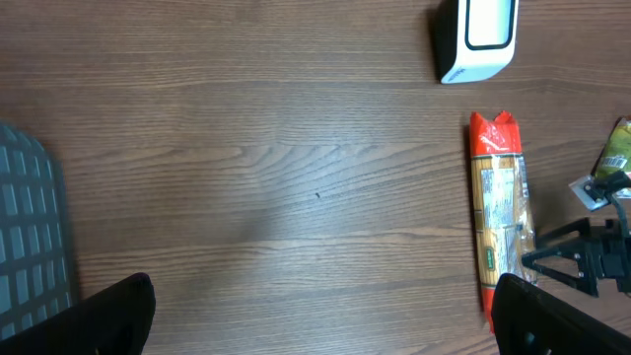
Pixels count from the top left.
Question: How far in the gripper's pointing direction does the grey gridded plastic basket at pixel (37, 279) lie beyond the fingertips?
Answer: I'd say 142 mm.

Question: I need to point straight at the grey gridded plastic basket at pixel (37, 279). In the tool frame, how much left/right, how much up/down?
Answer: It's 249 mm left and 133 mm down in the gripper's frame.

